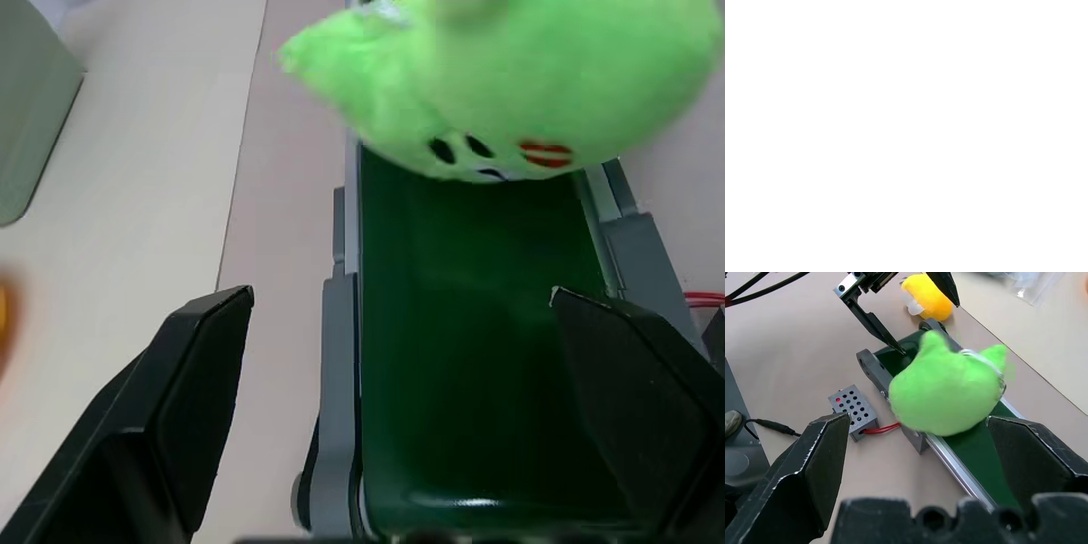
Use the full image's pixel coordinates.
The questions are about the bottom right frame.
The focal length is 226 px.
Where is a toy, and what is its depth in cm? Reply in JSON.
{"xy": [949, 388], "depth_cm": 17.1}
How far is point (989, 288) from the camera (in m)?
0.442
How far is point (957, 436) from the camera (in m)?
0.224
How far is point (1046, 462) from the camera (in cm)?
6.6
